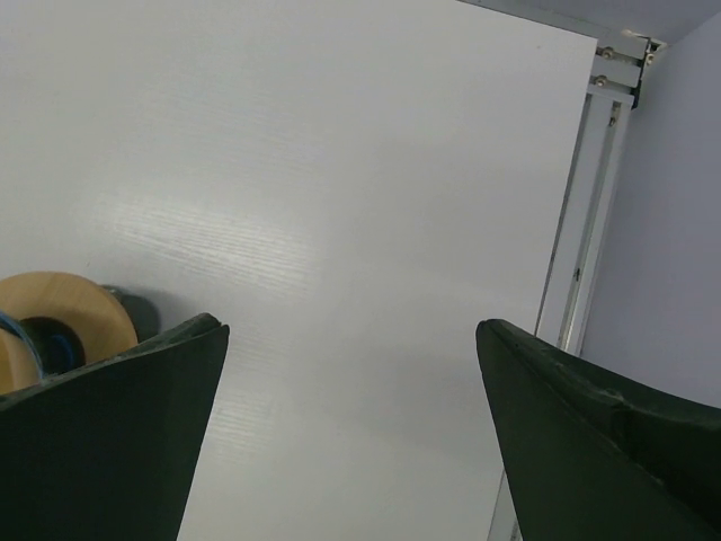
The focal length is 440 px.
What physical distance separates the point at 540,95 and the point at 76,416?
17.37 inches

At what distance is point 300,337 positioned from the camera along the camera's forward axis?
0.388 m

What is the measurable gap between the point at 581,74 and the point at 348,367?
0.347 metres

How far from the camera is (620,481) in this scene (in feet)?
0.224

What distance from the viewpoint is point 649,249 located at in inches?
15.08

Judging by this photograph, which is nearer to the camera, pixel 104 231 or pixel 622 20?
pixel 104 231

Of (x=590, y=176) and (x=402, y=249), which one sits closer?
(x=402, y=249)

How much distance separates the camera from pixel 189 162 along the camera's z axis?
0.391 m

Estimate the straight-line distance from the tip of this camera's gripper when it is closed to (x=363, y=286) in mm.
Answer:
243

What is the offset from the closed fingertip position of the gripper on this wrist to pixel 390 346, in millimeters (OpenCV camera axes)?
(31, 52, 242)

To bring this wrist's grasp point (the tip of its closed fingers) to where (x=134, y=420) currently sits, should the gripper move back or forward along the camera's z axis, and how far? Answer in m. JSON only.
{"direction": "back", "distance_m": 0.061}

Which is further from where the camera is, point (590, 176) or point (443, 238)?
point (590, 176)

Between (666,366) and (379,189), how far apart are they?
26.9 cm

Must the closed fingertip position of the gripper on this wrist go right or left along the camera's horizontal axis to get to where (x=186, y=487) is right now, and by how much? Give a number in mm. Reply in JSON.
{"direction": "left", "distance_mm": 43}

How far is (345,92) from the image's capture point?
0.400m

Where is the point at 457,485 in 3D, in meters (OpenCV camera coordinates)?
(0.088, 0.193, 0.388)

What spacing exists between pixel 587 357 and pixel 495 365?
352 millimetres

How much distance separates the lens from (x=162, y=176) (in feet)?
1.277

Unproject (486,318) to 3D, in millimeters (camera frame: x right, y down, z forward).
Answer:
(115, 46, 396)

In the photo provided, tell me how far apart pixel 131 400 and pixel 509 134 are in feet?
1.304

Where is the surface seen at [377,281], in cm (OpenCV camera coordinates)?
(1.8, 1.3, 39.3)

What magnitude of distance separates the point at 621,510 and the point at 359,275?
32.7cm

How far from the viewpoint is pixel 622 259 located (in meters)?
0.412

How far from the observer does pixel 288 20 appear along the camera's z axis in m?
0.401

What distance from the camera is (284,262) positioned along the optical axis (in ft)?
1.281
